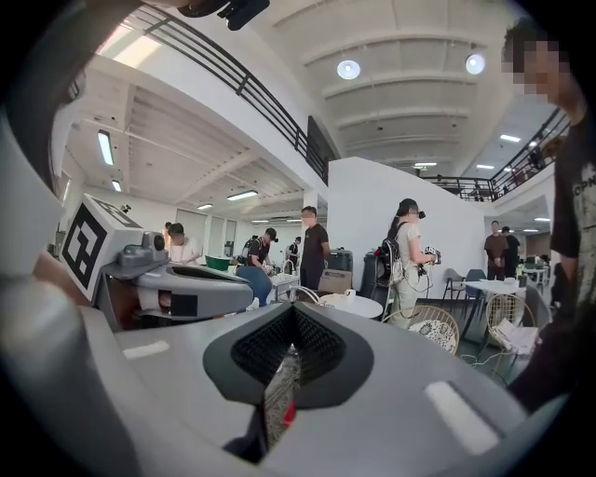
Input: Point [338, 231] is how far from the camera in m?
Output: 3.45
Input: Point [333, 201] is how far from the camera in m?
Output: 3.63
Input: Point [203, 152] is how far from the camera in m?
Output: 2.05
Input: Point [221, 149] is how far from the camera in m?
Output: 2.05
Input: Point [356, 209] is how far from the camera in m?
Output: 3.30
Input: Point [388, 249] is how far from the camera in m?
Output: 1.13
Input: Tell me the distance between the camera and point [373, 149]. Give it in m.
Output: 5.81
